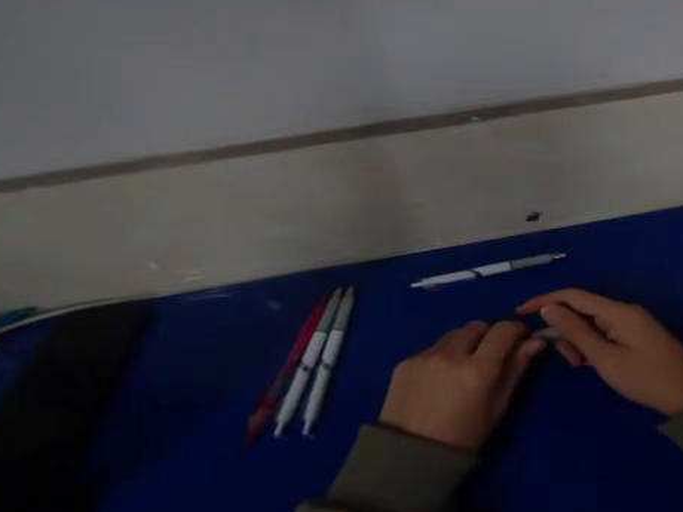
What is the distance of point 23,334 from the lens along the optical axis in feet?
1.913

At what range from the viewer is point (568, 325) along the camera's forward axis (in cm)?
32.9

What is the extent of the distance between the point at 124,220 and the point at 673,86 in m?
0.463

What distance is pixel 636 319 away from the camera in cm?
30.6

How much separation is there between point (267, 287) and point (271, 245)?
0.066 meters

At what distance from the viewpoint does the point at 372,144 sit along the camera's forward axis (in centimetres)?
36.7

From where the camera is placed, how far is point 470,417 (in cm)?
31.7

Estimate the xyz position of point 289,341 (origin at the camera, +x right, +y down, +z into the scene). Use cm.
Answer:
(-3.6, 8.9, 46.5)

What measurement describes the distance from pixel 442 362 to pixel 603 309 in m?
0.117

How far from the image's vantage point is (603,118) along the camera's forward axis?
1.084ft

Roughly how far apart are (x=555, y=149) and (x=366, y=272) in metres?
0.241

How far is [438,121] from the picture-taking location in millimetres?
347

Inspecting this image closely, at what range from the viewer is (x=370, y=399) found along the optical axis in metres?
0.409

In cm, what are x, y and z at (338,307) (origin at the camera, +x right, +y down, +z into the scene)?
(0.1, 5.8, 47.2)

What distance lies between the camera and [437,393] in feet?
1.064

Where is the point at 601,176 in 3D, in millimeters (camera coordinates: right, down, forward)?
(231, -89, 394)
